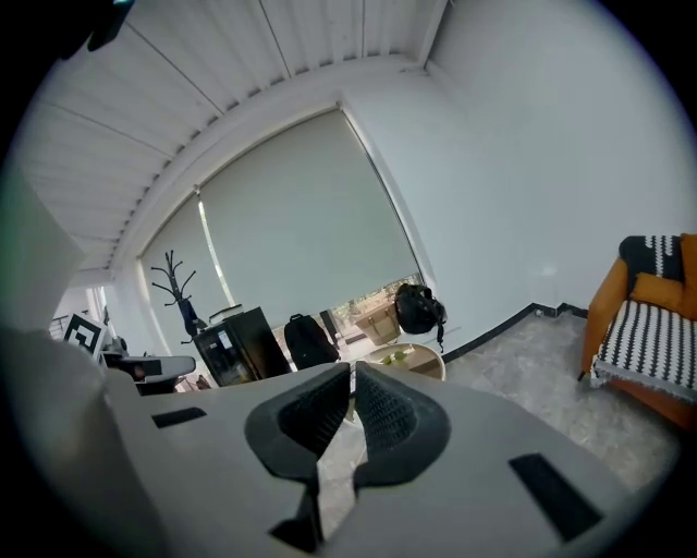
* **distance from camera to the table located at <412, 354>:** 3.0 feet
* **further back: pixel <340, 124> or pixel <207, 306>:** Pixel <207, 306>
* **camera range to pixel <236, 234>:** 4.8 feet
* **sensor-to-pixel <246, 146> distance:** 4.3 feet
* **pixel <343, 185> distance from viewpoint:** 4.5 feet
* **range the table located at <412, 354> to pixel <340, 124>:** 7.0 feet
* **depth to pixel <424, 327>:** 3.8 feet
